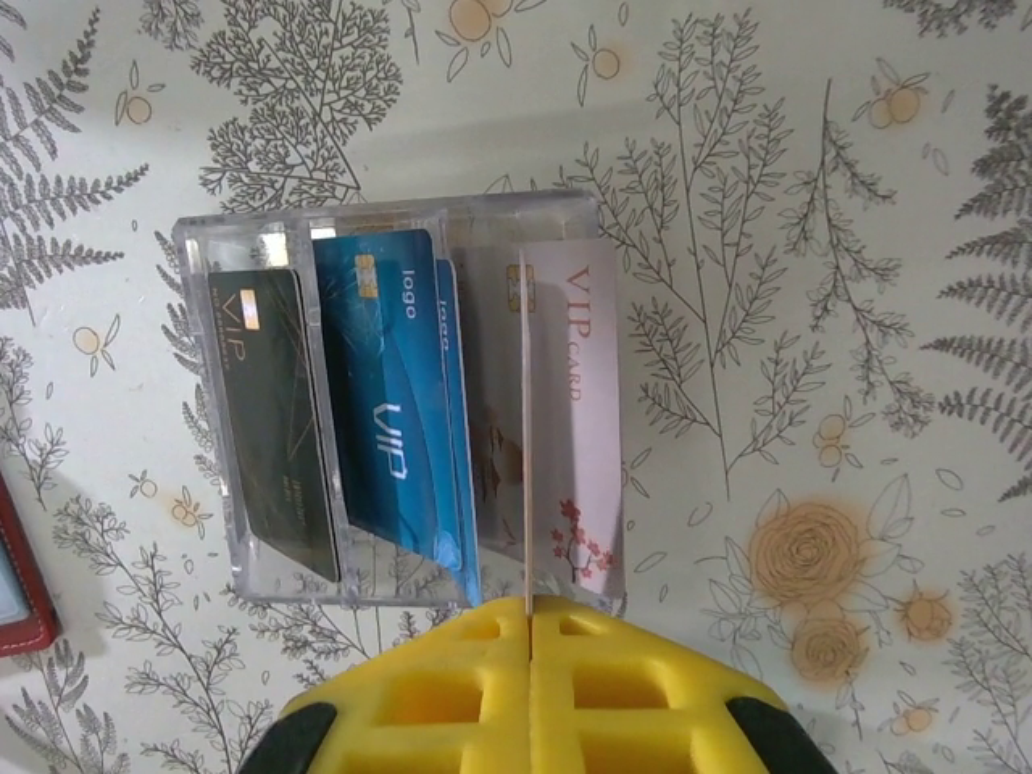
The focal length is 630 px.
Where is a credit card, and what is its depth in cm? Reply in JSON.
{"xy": [255, 305], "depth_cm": 16.3}
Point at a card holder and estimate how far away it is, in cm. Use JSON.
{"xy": [26, 608], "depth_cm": 21.2}
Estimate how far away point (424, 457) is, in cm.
16.0
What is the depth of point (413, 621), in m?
0.227
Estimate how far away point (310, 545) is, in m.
0.176
